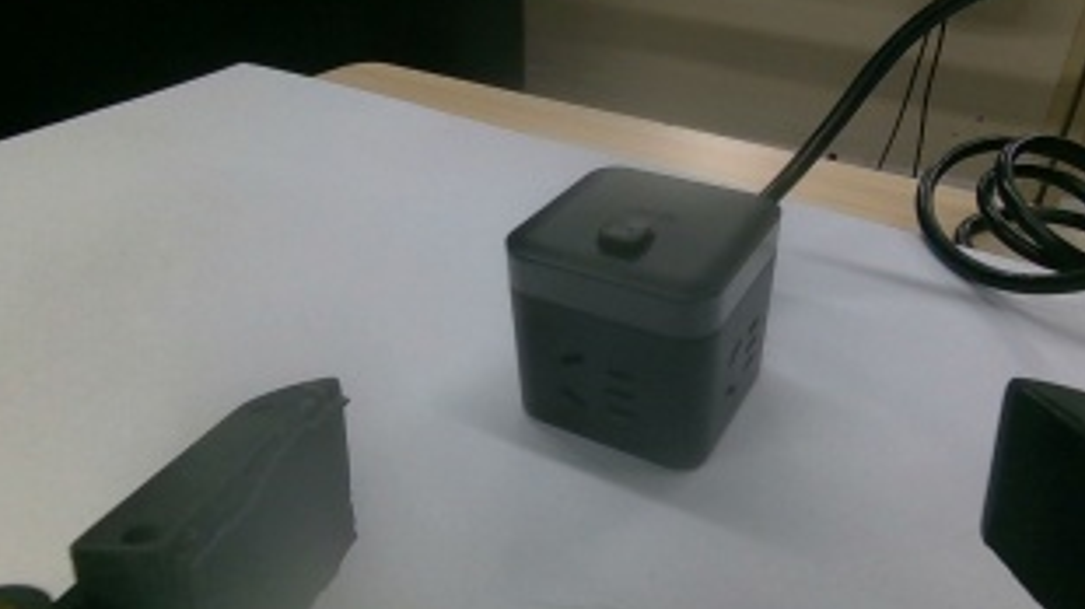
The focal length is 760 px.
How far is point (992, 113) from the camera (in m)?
1.245
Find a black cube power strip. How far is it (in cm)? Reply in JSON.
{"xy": [642, 257], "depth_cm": 18.4}
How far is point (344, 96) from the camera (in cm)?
45.0
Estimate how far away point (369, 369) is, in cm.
24.5
